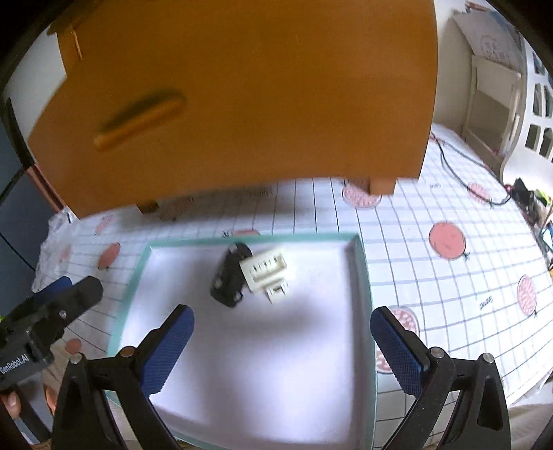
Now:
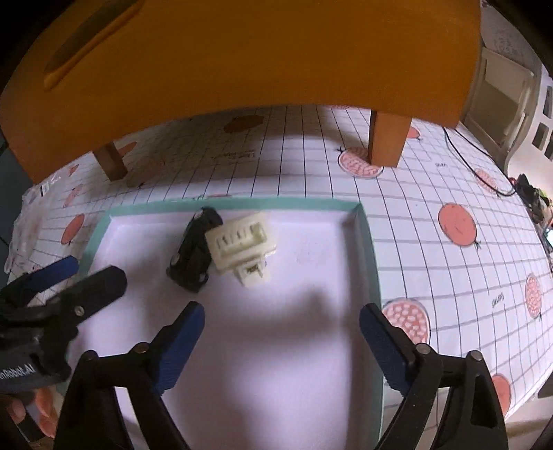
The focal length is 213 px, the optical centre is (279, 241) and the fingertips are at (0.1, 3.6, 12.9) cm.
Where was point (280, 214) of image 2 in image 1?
[296, 246]
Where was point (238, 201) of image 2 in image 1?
[263, 238]
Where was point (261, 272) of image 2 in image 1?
[284, 292]
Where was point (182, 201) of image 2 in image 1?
[216, 236]
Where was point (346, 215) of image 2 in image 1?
[348, 243]
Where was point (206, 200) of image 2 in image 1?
[236, 236]
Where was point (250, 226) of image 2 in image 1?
[274, 257]
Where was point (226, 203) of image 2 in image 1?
[253, 239]
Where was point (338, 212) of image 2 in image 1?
[341, 241]
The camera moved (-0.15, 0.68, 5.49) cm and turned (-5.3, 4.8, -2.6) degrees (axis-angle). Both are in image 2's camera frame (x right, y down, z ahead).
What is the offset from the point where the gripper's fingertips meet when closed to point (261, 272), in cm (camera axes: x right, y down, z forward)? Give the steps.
Match in image 1: (284, 292)
Lens distortion: small
Corrected for the turn = (284, 292) rotated by (5.3, -4.8, 2.6) degrees = (264, 271)
Parallax in x = 264 - 261 = 3 px, too small to triangulate
Depth by eye ≈ 16.0 cm
Right of the camera = (x - centre x) * depth / focal length = (261 - 279) * 16.0 / 213 = -1.4 cm
Down from the camera = (y - centre y) * depth / focal length = (272 - 241) * 16.0 / 213 = 2.3 cm
From the fingertips = (right, down, depth) - fingertips = (-1.4, 2.3, 16.0) - (0.1, 3.6, 12.9) = (-1.5, -1.3, 3.1) cm
Between the fingers? no
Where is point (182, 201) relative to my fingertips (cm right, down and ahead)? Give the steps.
Match in image 1: (216, 236)
Lens distortion: too large to triangulate
Depth by eye ≈ 19.0 cm
Right of the camera ≈ -9.5 cm
Down from the camera ≈ -4.0 cm
From the fingertips = (right, down, depth) - fingertips = (-9.5, -4.0, 19.0) - (0.1, 3.6, 12.9) = (-9.6, -7.6, 6.1) cm
Between the fingers? no
